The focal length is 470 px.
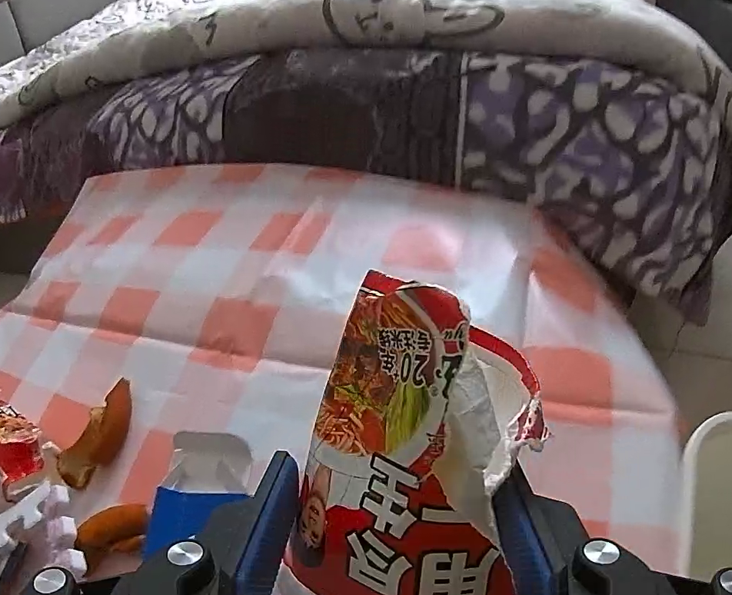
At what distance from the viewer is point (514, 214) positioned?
1.352 feet

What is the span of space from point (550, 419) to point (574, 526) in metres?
0.18

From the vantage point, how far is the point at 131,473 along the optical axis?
0.26m

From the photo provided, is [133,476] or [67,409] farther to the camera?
[67,409]

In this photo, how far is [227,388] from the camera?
0.981 ft

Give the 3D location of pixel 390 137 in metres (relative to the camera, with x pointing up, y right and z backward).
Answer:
(0.161, 0.023, -0.458)

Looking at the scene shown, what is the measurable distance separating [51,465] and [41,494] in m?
0.02

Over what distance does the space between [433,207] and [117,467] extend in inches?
12.83

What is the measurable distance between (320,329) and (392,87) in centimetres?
27.2

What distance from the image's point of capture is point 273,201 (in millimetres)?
446

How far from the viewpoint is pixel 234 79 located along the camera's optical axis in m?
0.52

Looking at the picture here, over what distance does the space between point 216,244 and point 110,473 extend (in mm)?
216

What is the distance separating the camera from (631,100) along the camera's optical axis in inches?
14.72

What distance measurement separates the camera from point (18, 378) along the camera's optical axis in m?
0.34

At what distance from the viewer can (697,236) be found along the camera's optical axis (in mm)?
373

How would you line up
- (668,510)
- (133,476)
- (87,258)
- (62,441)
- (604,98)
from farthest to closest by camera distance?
1. (87,258)
2. (604,98)
3. (62,441)
4. (133,476)
5. (668,510)

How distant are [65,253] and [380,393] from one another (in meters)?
0.51

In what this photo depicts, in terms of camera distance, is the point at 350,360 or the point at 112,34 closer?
the point at 350,360

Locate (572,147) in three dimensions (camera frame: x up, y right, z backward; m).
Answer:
(0.144, 0.189, -0.398)

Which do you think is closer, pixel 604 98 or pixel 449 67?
pixel 604 98

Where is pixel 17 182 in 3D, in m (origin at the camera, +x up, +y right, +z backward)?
(0.232, -0.651, -0.692)

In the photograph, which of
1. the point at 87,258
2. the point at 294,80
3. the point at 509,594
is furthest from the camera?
the point at 294,80

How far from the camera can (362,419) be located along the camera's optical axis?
0.324 feet
